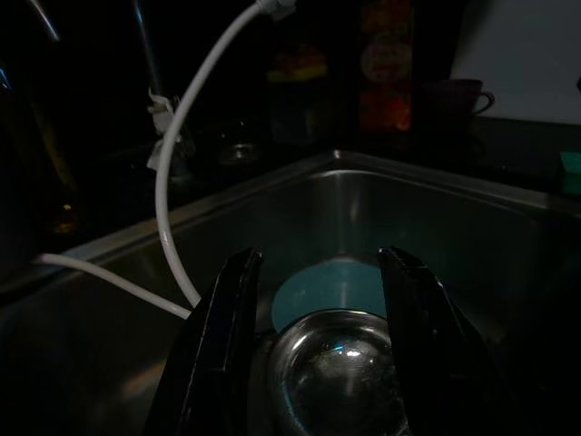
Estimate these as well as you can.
[request] Point column 359, row 102 — depth?
[reply] 602 millimetres
[request] Say the depth of point column 182, row 379.
[reply] 64 millimetres
[request] Estimate the distance from the camera to point column 53, row 262.
[reply] 377 millimetres
